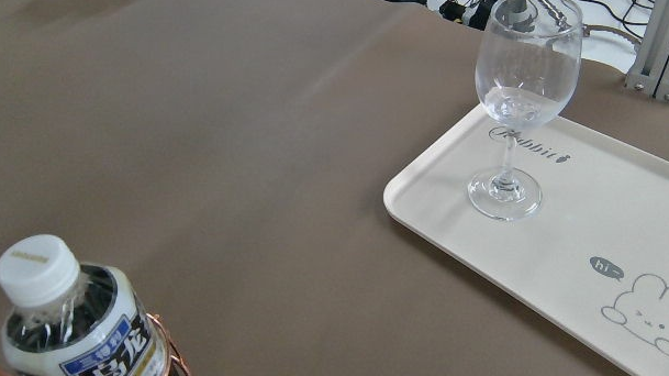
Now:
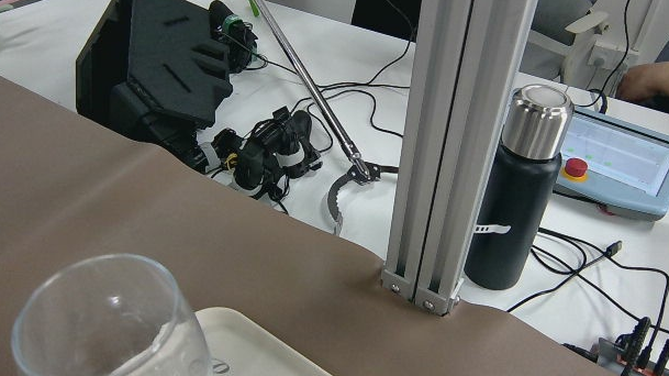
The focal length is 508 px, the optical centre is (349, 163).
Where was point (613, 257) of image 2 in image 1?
out of view
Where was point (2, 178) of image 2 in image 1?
[309, 29]
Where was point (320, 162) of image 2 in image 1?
[533, 25]
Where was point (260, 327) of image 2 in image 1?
hidden
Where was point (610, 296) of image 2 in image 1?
out of view
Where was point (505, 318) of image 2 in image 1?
out of view
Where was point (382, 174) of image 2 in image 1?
[591, 31]
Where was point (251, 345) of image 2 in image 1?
hidden
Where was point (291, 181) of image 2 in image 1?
hidden
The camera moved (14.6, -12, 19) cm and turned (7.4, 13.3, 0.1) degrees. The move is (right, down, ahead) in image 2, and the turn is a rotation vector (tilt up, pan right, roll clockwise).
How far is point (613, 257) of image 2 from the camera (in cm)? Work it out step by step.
In image 1: out of view, so can't triangulate
Depth by eye ≈ 65.5 cm
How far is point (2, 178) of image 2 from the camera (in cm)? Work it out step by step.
In image 1: (309, 29)
Lens distortion: small
With the camera's turn undone = (309, 29) rotated by (-7.4, -13.3, -0.1) degrees = (188, 93)
Parallax in x = 188 - 2 = 186 px
Pixels from centre = 188 - 349 = -161 px
Depth = (focal length · move right - pixels from centre · move ahead) / parallax = (508 · 14.6 - (-161) · 19) / 186 = (7416.8 - (-3059)) / 186 = 10475.8 / 186 = 56.3 cm
